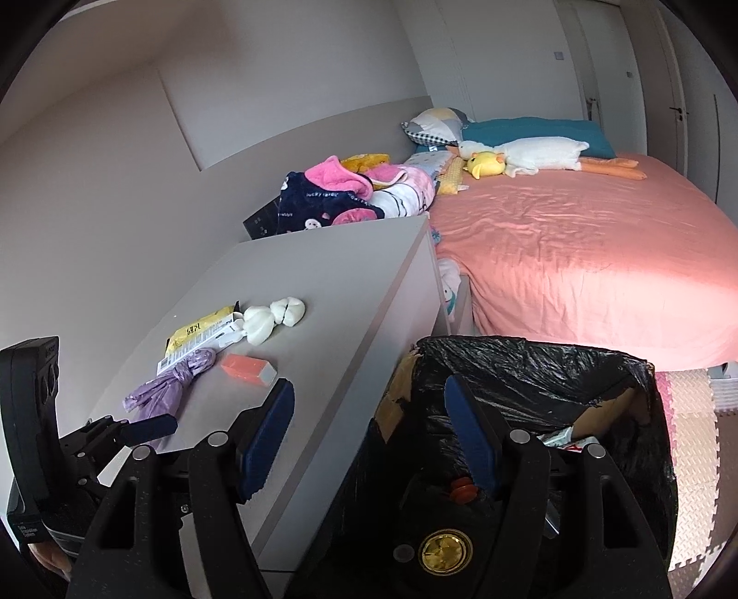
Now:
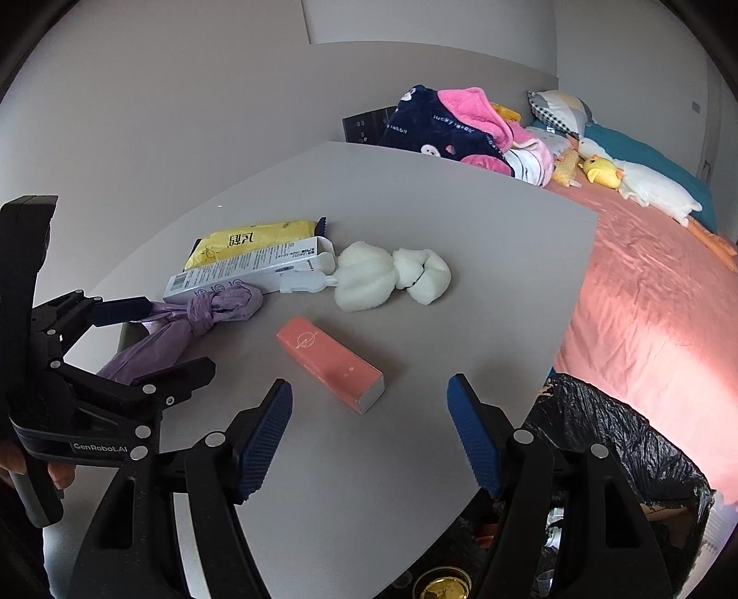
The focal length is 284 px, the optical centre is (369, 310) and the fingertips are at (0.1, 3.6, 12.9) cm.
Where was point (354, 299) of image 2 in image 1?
[255, 337]
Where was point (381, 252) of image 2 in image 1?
[262, 307]
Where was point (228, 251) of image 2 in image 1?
[188, 338]
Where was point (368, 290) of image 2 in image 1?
[260, 330]
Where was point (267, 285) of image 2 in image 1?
[214, 346]
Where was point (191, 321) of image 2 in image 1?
[180, 380]
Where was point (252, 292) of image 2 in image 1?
[210, 351]
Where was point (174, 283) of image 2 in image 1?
[161, 365]
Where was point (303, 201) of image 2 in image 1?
[223, 295]
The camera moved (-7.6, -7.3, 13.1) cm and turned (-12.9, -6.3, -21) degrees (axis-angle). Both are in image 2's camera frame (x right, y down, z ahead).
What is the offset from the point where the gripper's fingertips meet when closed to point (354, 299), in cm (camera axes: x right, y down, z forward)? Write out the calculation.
Match in image 1: (255, 337)
Lens distortion: small
Without the rotation = (255, 337) rotated by (12.9, 6.3, 21) degrees = (297, 238)
Parallax in y = 238 - 299 = -61 px
Pixels from centre = 238 - 310 = -72 px
Depth = (focal length · move down - pixels from centre · move ahead) / parallax = (284 · (-7.3) - (-72) · 13.1) / (-61) = (-2073.2 - (-943.2)) / (-61) = -1130 / (-61) = 18.5 cm
Right of the camera = (x - centre x) · depth / focal length = (354 - 369) · 18.5 / 284 = -1.0 cm
Down from the camera = (y - centre y) · depth / focal length = (299 - 310) · 18.5 / 284 = -0.7 cm
Offset = (right, down, depth) - fingertips = (-1.0, -0.7, 18.5) - (0.1, 3.6, 12.9) = (-1.1, -4.3, 5.6) cm
Is that point where the fingertips would close? no
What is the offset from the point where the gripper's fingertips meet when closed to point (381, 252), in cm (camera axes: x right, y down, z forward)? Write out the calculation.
Match in image 1: (262, 307)
Lens distortion: too large to triangulate
Estimated depth ≈ 18.2 cm
Right of the camera = (x - centre x) · depth / focal length = (381 - 369) · 18.2 / 284 = 0.8 cm
Down from the camera = (y - centre y) · depth / focal length = (252 - 310) · 18.2 / 284 = -3.7 cm
Offset = (right, down, depth) - fingertips = (0.8, -3.7, 18.2) - (0.1, 3.6, 12.9) = (0.7, -7.3, 5.3) cm
Is that point where the fingertips would close? no
